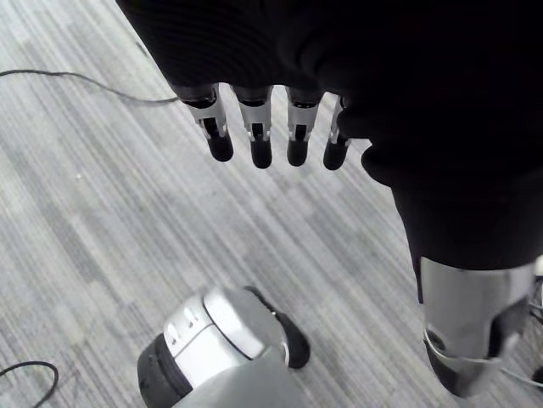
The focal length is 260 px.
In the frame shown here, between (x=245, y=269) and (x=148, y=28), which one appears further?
(x=245, y=269)

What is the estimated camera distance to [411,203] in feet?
0.206

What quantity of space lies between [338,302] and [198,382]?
420 millimetres

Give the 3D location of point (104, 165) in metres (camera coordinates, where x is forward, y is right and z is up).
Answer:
(0.578, -0.401, 0.106)

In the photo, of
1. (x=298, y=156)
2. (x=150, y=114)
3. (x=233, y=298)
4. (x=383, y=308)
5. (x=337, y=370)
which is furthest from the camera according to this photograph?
(x=150, y=114)

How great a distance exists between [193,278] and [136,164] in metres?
0.299

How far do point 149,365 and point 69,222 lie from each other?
18.98 inches

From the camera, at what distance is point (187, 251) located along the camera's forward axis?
542mm

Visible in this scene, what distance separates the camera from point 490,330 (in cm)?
9.7

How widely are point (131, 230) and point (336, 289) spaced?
46.3 cm

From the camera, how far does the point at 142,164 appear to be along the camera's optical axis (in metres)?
0.589

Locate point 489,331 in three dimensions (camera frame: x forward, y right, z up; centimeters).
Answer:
(9.7, 8.1, -4.7)

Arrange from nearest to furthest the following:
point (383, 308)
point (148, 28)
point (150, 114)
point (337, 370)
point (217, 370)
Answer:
point (148, 28)
point (217, 370)
point (337, 370)
point (383, 308)
point (150, 114)

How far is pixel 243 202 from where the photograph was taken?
59.7 centimetres

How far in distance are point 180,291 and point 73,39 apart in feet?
2.490

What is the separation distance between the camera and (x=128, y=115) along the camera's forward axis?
0.628 m

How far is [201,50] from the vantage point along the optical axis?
68mm

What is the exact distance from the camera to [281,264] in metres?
0.565

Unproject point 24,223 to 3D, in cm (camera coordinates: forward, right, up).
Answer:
(52.0, -53.4, -2.6)

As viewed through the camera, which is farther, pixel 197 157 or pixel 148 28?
pixel 197 157

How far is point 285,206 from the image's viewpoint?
61.3 centimetres

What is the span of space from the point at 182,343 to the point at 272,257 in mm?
374

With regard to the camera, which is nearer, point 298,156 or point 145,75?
point 298,156
